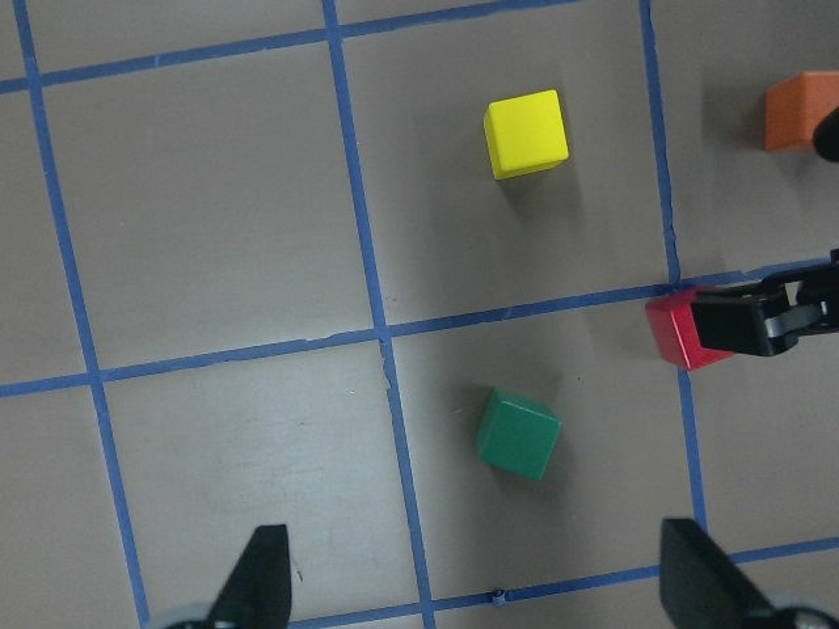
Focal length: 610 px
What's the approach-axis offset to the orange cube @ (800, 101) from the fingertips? 29.7 centimetres.
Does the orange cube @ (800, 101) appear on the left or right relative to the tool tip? Right.
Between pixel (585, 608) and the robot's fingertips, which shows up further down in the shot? Pixel (585, 608).
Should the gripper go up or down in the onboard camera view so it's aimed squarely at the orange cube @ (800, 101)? Up.
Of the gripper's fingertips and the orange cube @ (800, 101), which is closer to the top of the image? The orange cube @ (800, 101).
